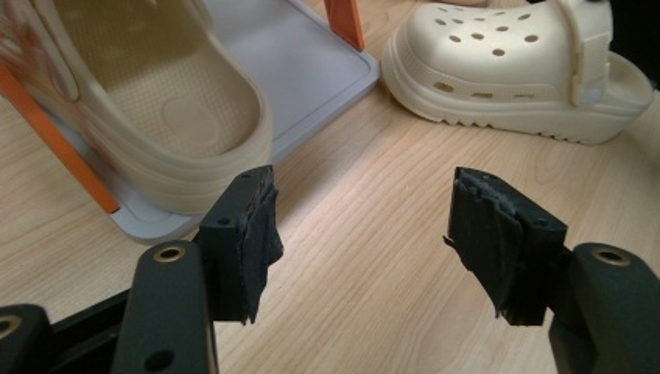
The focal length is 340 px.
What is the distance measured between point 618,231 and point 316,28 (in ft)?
1.057

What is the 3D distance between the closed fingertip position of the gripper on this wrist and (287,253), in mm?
117

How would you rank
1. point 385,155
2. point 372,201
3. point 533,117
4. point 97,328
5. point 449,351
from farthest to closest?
1. point 533,117
2. point 385,155
3. point 372,201
4. point 449,351
5. point 97,328

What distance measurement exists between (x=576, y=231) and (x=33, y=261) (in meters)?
0.379

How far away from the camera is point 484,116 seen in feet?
0.979

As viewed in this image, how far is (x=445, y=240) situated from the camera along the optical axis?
0.777 ft

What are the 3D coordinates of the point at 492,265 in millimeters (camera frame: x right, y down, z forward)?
(41, 20, 85)

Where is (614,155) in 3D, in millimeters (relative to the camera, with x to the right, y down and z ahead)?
(288, -33, 340)

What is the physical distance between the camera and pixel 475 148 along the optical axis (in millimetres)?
299

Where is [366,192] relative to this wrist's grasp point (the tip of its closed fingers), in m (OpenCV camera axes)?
(0.017, 0.002, 0.139)

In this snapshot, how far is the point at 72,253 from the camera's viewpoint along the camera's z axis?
0.614 ft

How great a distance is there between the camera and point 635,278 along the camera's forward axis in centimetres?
6.1

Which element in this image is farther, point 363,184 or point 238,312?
point 363,184

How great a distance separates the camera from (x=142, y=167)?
16.8 centimetres

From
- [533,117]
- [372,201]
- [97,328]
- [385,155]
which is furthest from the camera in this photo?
[533,117]

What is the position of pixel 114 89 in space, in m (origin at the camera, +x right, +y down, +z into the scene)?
(-0.127, -0.057, 0.197)

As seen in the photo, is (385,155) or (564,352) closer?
(564,352)

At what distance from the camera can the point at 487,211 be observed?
3.40 inches

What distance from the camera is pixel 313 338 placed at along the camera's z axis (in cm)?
19.4

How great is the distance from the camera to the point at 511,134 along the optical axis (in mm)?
319

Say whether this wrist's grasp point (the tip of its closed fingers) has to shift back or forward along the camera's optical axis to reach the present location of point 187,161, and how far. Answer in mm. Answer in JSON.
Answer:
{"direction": "forward", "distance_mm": 50}

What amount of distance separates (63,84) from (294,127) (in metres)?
0.137

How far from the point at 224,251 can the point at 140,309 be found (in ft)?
0.068

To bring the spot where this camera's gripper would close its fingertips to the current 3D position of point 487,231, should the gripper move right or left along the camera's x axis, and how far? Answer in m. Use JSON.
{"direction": "right", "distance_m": 0.031}

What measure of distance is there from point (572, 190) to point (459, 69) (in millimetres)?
155

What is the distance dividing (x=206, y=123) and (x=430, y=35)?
6.99 inches
